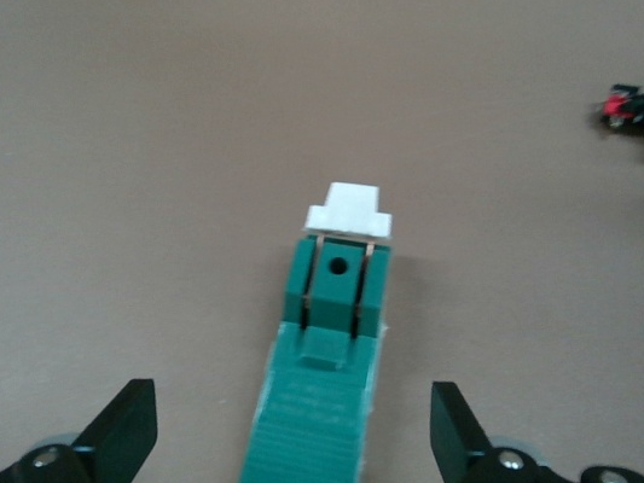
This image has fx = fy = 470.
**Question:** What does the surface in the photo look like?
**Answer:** It is a plain, smooth, greyish-brown surface.

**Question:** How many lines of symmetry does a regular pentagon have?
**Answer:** A regular pentagon has five lines of symmetry.

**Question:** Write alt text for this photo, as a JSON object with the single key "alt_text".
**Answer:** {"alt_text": "Slightly blurry view of a teal part with a white tip between two black gripper fingers, above a plain greyish-brown surface, with a small red and black object off to the right."}

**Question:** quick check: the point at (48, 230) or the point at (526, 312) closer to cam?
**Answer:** The point at (526, 312)

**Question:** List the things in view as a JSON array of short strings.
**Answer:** ["teal part with a round hole and a white stepped tip", "two black gripper fingers with metal screws", "small red and black object, partly cut off"]

